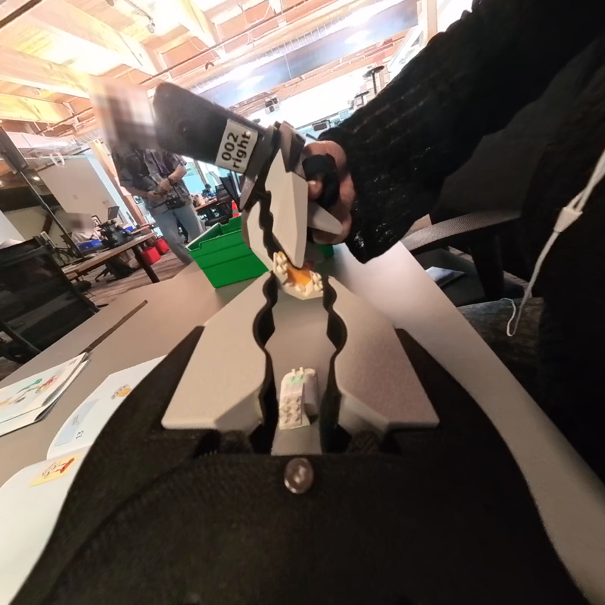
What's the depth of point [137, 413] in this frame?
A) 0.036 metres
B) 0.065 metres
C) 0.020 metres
B
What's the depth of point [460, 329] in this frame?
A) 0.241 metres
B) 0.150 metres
A
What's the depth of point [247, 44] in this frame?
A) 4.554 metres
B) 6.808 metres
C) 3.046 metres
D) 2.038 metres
A
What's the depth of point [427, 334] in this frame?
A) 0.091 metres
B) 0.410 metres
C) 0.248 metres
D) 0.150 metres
C
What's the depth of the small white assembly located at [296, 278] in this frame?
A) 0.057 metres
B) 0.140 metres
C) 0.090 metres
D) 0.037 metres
B
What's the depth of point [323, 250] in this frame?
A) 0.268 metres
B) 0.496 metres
B
